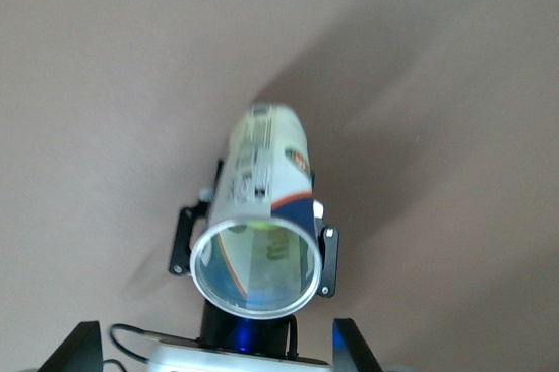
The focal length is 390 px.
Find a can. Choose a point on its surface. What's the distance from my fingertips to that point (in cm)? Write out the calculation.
Where the fingertips would meet: at (218, 326), depth ≈ 16.4 cm
Can: at (267, 217), depth ≈ 20.8 cm
Ahead = object depth - fingertip depth = 20.8 - 16.4 = 4.4 cm
Right of the fingertips ≈ 2.3 cm
Down from the fingertips ≈ -4.2 cm
Straight-line distance = sqrt(ahead^2 + right^2 + down^2) = sqrt(4.4^2 + 2.3^2 + (-4.2)^2) = 6.5 cm
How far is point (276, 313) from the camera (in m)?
0.225
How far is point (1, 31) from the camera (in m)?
0.377
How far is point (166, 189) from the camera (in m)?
0.448
